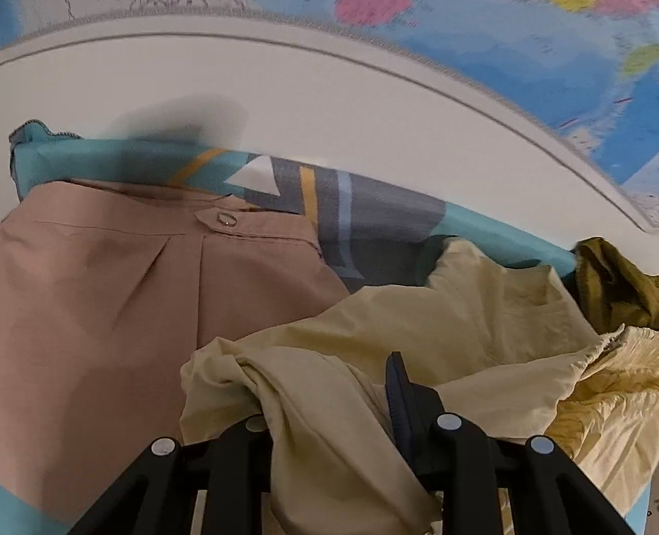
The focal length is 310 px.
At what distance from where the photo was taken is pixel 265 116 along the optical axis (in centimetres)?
19.5

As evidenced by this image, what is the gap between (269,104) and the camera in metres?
0.186

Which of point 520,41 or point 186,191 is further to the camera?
point 186,191

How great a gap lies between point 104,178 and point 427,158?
0.261 meters

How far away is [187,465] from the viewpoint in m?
0.066

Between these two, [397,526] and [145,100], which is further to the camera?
[145,100]

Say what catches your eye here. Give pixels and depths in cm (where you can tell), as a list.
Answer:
- flat pink garment [119, 322]: 14.3 cm
- crumpled cream garment [475, 322]
- teal patterned bedspread [378, 220]: 25.5 cm

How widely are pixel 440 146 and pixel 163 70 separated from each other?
0.667ft

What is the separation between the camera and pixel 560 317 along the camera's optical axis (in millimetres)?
235

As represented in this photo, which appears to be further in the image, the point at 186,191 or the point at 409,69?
the point at 186,191

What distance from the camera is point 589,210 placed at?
23.6cm

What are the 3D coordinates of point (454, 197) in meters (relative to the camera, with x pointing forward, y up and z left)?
(0.252, 0.062, -0.108)

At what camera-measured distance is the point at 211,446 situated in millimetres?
73

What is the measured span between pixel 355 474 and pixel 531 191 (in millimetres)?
268

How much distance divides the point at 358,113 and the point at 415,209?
9.5 cm

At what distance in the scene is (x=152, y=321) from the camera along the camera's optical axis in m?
0.149

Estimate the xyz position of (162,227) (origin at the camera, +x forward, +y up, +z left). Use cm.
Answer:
(18.5, 2.7, 11.1)

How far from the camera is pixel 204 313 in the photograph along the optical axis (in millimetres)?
159
